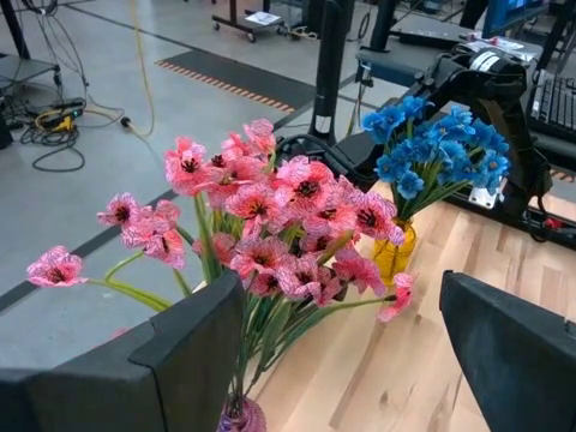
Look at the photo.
**Quick one: the point at 352,91 nearer the lens than the point at 154,265?**
no

**Quick one: the point at 400,36 nearer the lens than the point at 205,49?**
yes

**Quick one: the point at 12,220 nearer the lens than the point at 437,84?**
no

